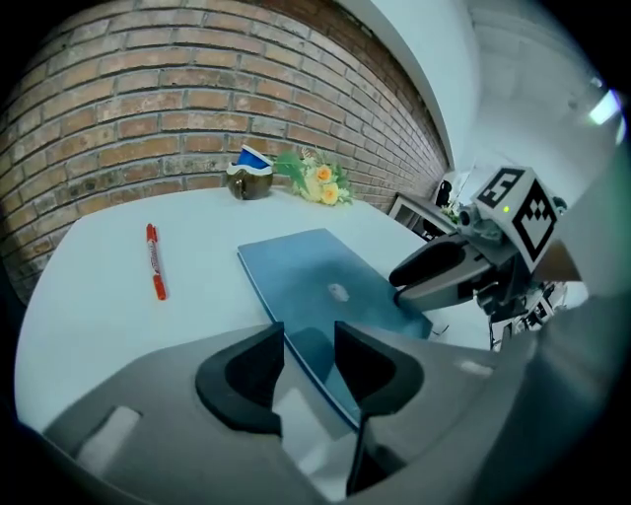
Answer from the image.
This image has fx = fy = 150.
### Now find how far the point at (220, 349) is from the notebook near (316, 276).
4.5 in.

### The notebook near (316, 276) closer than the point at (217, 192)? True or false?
True.

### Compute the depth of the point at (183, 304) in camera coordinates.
4.2 in.

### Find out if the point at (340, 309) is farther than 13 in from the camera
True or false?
False.

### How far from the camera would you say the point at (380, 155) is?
29.3 in.

